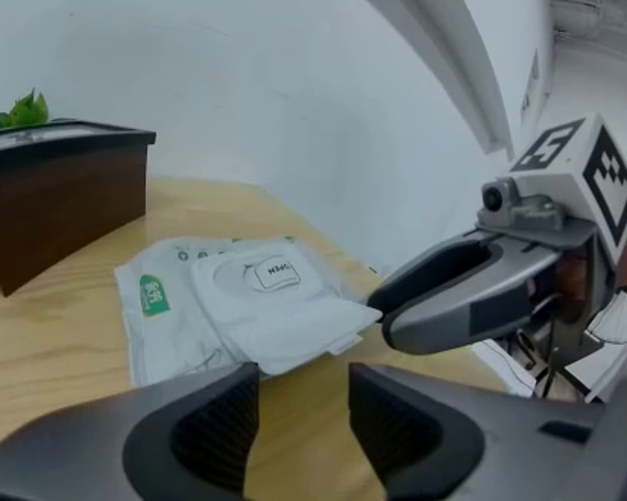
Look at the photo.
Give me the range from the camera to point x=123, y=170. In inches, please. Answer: 8.1 inches
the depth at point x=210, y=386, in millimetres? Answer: 69 millimetres
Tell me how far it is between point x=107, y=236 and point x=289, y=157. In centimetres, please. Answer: 47.0 centimetres
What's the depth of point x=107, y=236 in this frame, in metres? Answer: 0.209 metres
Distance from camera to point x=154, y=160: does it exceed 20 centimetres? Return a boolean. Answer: true
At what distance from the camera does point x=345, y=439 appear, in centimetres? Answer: 12.4 centimetres
